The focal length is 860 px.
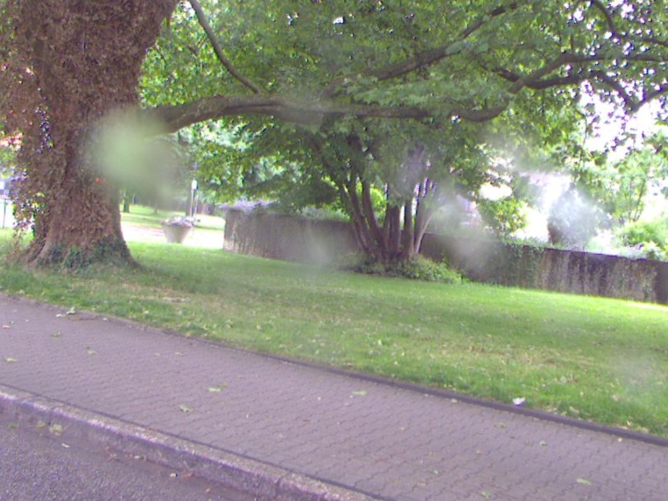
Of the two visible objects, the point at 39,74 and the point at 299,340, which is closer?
the point at 299,340

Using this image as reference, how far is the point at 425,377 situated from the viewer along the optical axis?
8267mm

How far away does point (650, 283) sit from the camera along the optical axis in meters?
24.7

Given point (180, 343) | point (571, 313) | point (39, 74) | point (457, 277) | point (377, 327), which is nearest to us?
point (180, 343)

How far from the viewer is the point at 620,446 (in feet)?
22.1

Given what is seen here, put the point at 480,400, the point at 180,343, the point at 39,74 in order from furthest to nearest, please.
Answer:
the point at 39,74 → the point at 180,343 → the point at 480,400

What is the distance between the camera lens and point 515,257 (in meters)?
26.4

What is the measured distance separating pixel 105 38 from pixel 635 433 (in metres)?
9.94

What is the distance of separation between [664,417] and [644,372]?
9.30ft

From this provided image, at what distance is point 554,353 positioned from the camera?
10.9m

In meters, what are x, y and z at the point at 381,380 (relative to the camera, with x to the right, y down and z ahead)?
(0.45, 1.20, 8.28)

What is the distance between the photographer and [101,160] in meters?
13.5

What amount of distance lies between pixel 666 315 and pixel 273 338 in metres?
13.3

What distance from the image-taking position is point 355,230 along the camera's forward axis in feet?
90.0

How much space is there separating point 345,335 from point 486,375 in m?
2.20

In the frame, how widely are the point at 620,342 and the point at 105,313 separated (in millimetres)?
7891

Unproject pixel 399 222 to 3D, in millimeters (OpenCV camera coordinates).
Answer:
(2026, -837, 26571)

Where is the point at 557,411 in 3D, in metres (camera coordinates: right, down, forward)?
(1.95, 1.35, 7.51)

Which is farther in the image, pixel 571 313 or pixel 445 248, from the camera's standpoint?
pixel 445 248

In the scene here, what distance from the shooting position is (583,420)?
727 centimetres

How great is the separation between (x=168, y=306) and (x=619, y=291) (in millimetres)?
17641

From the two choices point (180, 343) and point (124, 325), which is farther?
point (124, 325)

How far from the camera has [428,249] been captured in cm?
2757
